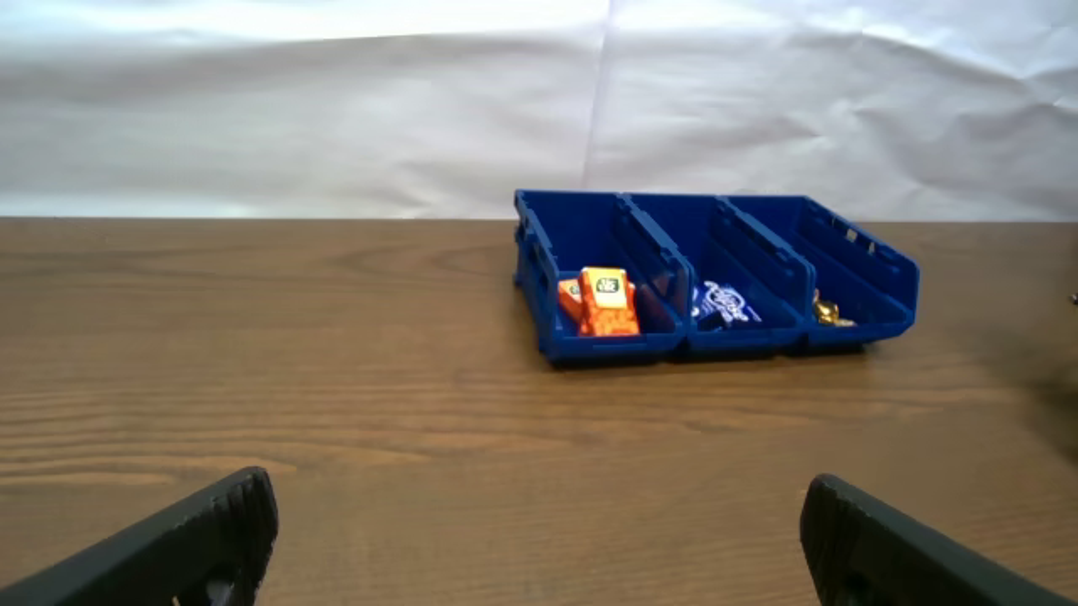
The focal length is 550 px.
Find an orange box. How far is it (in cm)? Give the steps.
Position in the image: (608, 292)
Opposite edges: (584, 302), (634, 300)
Apparent size = sqrt((634 - 584)**2 + (302 - 300)**2) = 50 px
Actual size ~ 3.9 cm
Distance = focal length * actual size / apparent size = 550 * 3.9 / 50 = 42.9 cm
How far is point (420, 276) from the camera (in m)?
0.502
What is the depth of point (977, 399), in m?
0.418
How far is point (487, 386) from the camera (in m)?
0.381
